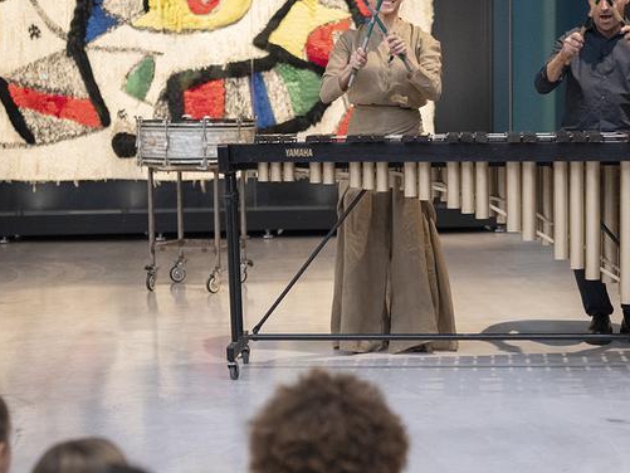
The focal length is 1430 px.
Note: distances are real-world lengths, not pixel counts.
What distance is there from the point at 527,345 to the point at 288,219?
5.42 m

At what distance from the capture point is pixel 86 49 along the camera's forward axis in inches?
477

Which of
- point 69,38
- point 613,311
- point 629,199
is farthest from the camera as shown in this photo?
point 69,38

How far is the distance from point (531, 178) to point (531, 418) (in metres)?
1.11

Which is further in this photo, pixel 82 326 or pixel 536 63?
pixel 536 63

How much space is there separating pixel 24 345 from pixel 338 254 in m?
1.62

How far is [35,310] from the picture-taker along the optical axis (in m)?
8.30

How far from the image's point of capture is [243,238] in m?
9.48

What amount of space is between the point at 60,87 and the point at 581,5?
14.8 feet

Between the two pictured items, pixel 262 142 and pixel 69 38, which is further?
pixel 69 38

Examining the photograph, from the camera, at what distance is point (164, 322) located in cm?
777

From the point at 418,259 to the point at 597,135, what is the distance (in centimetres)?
124

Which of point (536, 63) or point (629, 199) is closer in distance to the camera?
point (629, 199)

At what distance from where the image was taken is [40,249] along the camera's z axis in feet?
37.9

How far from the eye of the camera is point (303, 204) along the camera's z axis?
1224 centimetres

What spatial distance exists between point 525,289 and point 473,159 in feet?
9.87

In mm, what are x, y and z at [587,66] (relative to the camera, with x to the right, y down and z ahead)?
(1297, -811, 6776)

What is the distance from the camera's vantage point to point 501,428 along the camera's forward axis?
5229 mm

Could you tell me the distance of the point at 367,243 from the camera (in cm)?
689

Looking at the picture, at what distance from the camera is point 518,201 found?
6.01 meters

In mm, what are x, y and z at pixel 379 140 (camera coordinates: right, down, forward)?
(270, -403, 6011)

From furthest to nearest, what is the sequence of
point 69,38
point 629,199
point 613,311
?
point 69,38, point 613,311, point 629,199

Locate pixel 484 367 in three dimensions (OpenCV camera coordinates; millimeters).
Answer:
(759, 588, 6371)
